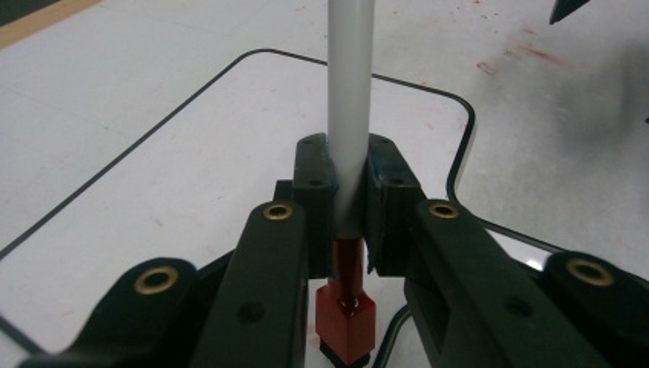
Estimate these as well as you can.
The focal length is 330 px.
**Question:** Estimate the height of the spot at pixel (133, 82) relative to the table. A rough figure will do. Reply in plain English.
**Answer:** Its height is 0 cm.

